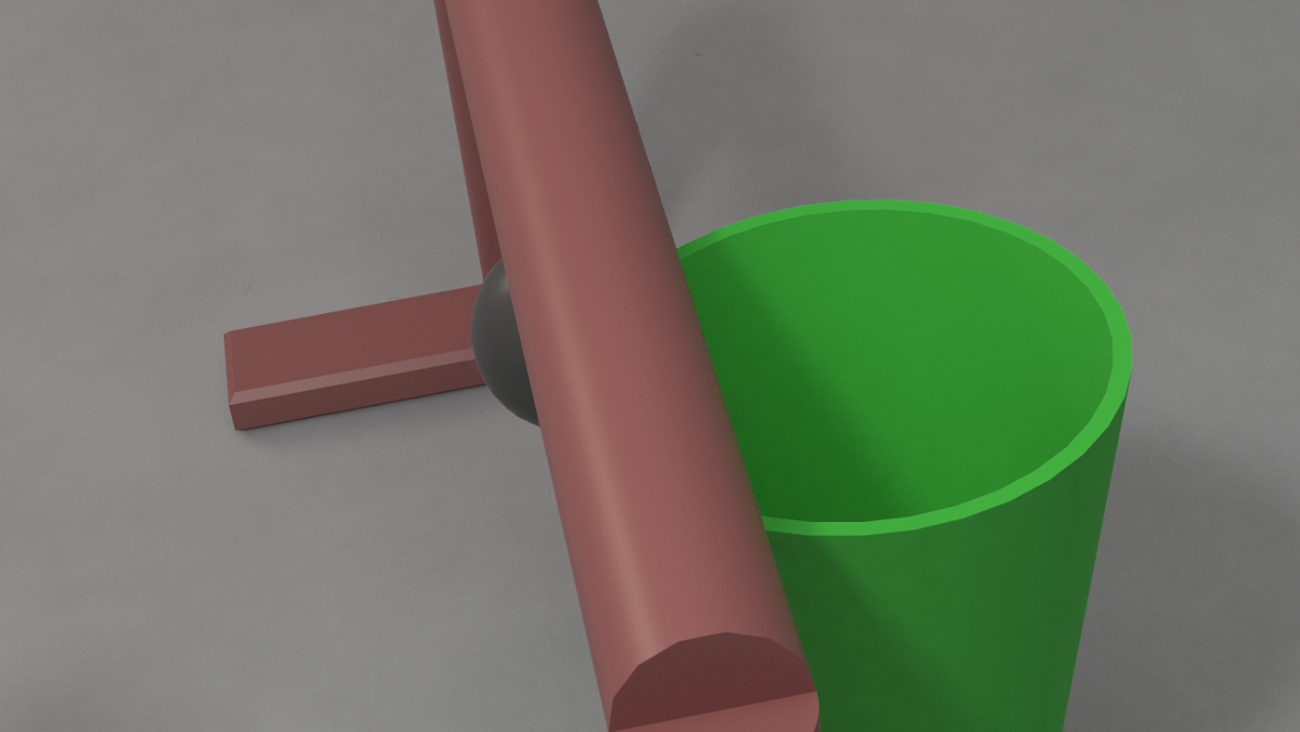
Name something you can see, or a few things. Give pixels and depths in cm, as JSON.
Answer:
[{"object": "cup", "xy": [915, 418], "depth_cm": 48.1}]

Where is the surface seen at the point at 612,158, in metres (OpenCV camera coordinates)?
(-0.006, -0.033, 0.429)

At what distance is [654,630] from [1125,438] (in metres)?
0.311

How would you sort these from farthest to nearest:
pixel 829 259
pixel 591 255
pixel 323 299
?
1. pixel 323 299
2. pixel 829 259
3. pixel 591 255

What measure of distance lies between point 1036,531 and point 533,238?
0.088 metres

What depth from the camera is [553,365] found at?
393mm

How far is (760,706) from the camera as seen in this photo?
1.134 ft

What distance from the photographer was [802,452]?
0.485 metres

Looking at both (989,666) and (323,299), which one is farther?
(323,299)

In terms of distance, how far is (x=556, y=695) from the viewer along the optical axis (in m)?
0.584

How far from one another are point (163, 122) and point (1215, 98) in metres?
0.300

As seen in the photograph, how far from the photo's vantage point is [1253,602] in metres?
0.584

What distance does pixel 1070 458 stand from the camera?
40.6 cm

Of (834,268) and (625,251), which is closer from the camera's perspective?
(625,251)

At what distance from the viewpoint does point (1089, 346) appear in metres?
0.441

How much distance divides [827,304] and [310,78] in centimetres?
36.1

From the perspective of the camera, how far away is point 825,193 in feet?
2.377

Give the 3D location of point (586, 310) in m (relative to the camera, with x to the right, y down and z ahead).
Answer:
(-0.009, -0.008, 0.395)
